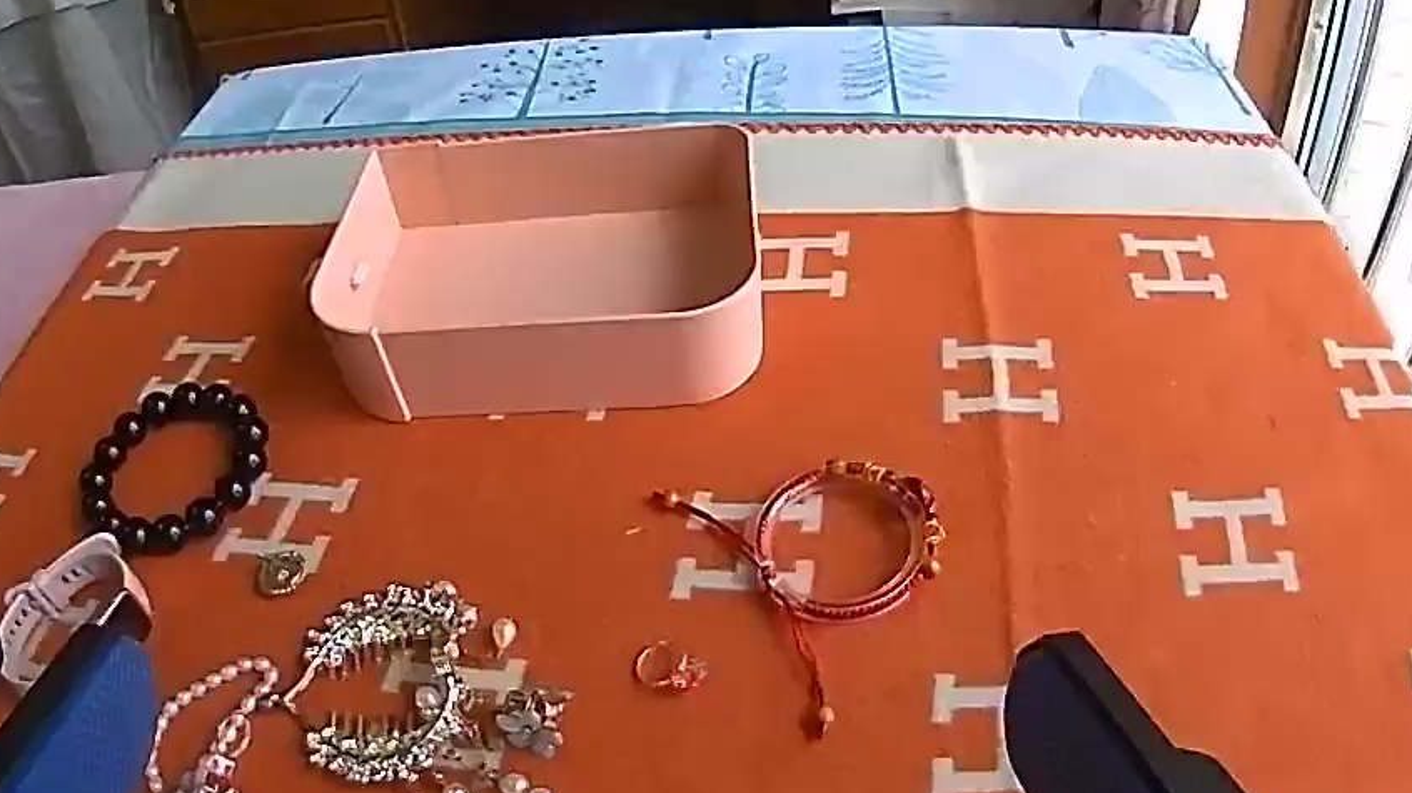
The empty pink tray seen at (x=705, y=343): how wide? Answer in a sentence. -> Edge to edge, the empty pink tray seen at (x=705, y=343) spans 189 mm.
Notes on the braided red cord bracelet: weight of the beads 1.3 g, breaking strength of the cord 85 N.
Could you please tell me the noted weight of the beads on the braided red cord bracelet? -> 1.3 g
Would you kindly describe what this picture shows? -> A table covered with an orange, H-patterned cloth holds an open pink container, bracelets, a ring and other jewellery, with two dark gripper fingers at the lower edges.
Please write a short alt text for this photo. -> Assorted jewellery and an open pink container on an orange cloth patterned with pale letter H shapes.
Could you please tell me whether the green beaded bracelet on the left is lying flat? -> It's lying flat, but it's black, not green.
